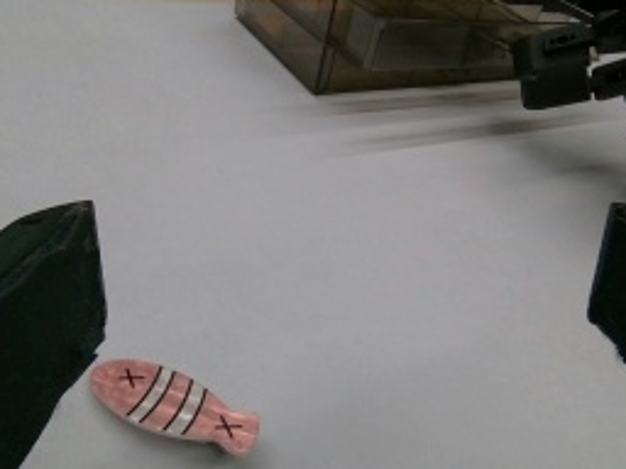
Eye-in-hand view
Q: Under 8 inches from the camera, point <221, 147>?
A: No
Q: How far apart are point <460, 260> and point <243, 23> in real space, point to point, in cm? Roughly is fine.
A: 27 centimetres
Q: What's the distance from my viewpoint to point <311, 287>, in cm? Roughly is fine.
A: 22 centimetres
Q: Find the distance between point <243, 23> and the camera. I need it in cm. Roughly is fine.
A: 41 centimetres
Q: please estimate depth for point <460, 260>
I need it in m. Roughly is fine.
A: 0.25 metres
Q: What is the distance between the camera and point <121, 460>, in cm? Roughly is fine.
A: 15 centimetres
